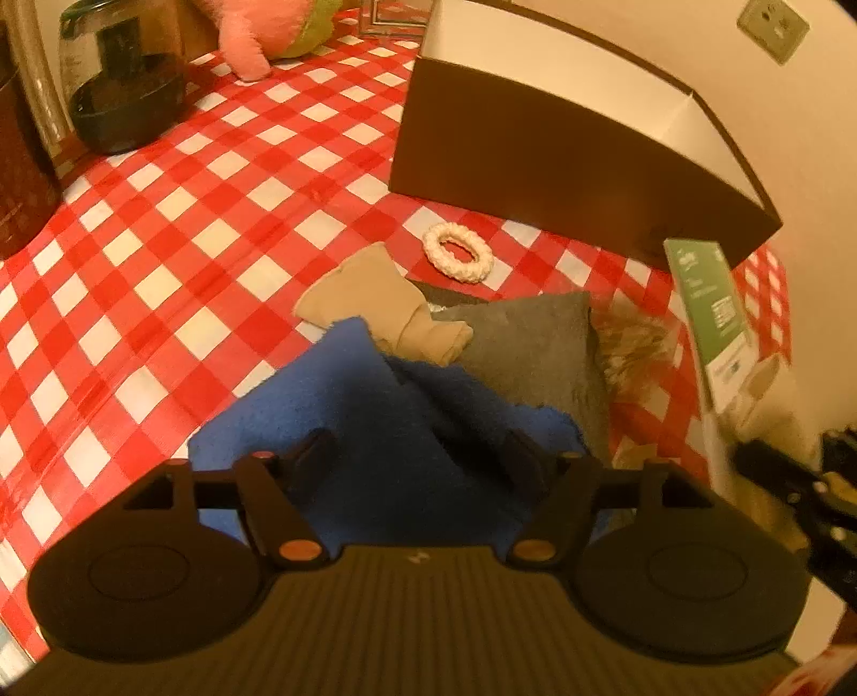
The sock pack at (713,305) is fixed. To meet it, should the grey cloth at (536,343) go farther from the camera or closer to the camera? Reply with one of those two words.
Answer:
Closer
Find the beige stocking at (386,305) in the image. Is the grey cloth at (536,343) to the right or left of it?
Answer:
Right
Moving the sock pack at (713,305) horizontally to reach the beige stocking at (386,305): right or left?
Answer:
Left
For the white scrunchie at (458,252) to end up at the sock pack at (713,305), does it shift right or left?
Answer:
Right
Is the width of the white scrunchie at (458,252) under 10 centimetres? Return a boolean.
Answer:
True
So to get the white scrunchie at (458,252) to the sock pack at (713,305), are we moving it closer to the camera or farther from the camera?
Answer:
Closer
